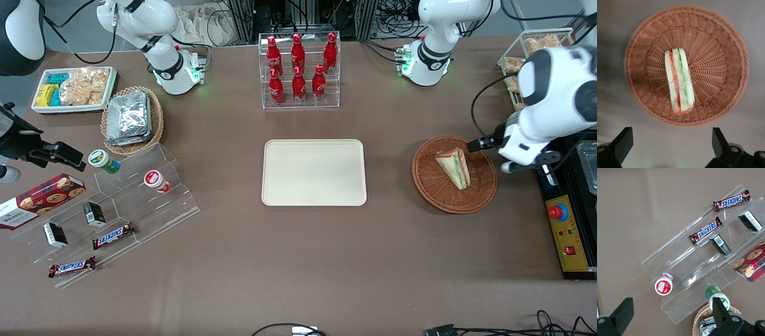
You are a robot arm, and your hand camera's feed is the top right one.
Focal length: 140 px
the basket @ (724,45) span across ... 28.8 cm
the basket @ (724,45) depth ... 32.2 cm
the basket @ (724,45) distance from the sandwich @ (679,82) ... 14.3 cm
